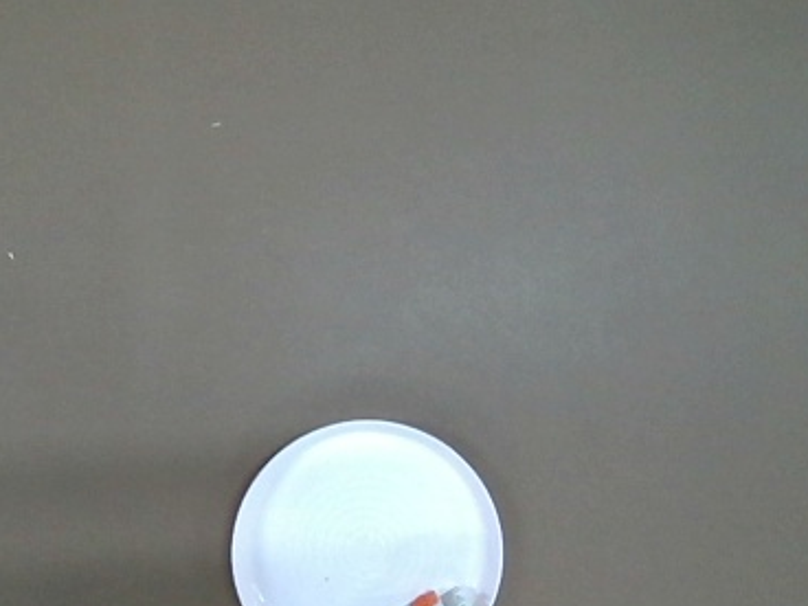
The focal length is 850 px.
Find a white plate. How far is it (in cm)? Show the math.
Position in the image: (334, 530)
Edges: (231, 554), (501, 554)
Size in the image = 501 − 231 = 270 px
Actual size ≈ 18.5 cm
Distance = focal length × actual size ÷ size in the image = 850 × 18.5 ÷ 270 = 58.2 cm
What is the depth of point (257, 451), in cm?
59.1
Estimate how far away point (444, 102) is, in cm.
57.3
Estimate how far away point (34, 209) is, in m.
0.582
